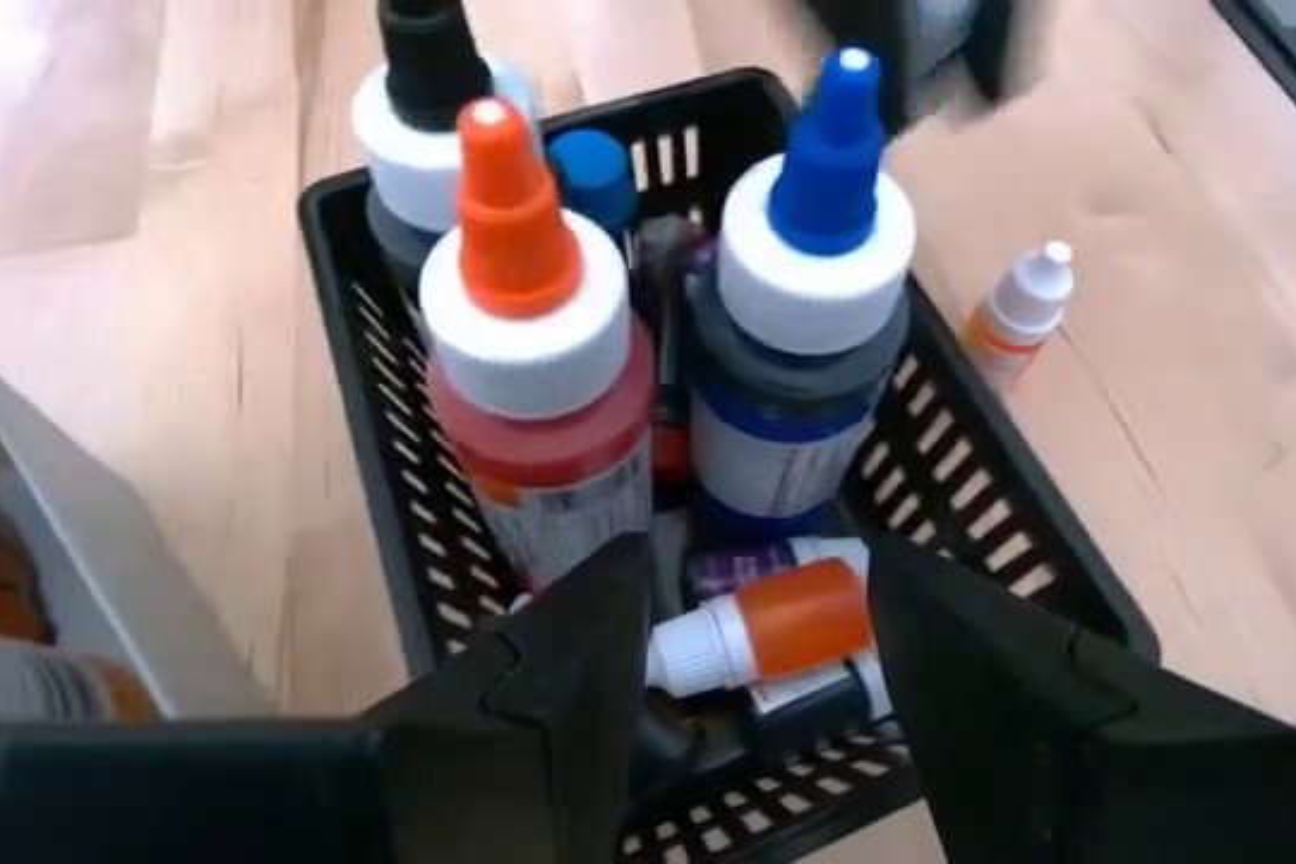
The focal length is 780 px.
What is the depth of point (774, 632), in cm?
14.6
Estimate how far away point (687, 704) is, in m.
0.163
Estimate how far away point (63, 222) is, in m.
0.230
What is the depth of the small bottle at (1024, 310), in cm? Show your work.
Actual size ≈ 1.7 cm
Edge pixels: (995, 288), (1052, 332)
Size in pixels = sqrt((1052 - 995)^2 + (332 - 288)^2) = 72 px
Depth = focal length * actual size / size in pixels = 780 * 1.7 / 72 = 18.4 cm
